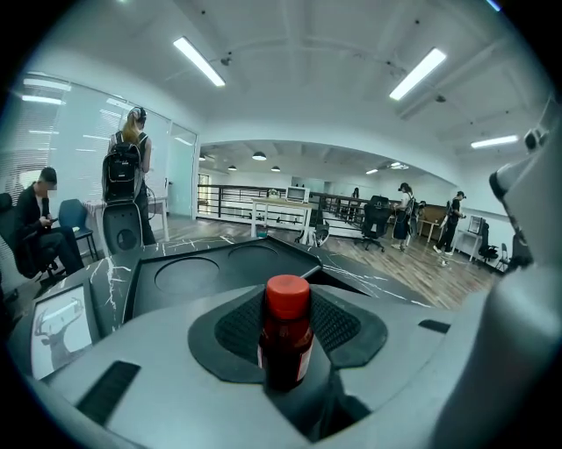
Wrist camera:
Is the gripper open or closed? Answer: Closed around a bottle
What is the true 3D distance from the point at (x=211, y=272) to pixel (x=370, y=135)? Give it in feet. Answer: approx. 12.5 feet
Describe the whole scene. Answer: A bottle with a red cap is at the gripper, in front of a dark marbled table with a black tray and a framed deer picture. Behind it is a bright room with a wood-look floor, desks, chairs and ceiling lights. One person sits on the left, another stands wearing a black backpack, and more people stand on the right.
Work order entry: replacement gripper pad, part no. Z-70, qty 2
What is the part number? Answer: Z-70
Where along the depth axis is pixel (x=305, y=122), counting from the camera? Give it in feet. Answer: approx. 8.5 feet
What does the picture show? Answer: A fisheye view from a gripper shows a small dark bottle with a red cap in front of a black tray on a dark marbled table, with people in a large room behind.
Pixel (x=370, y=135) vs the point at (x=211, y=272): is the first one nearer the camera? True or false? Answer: false
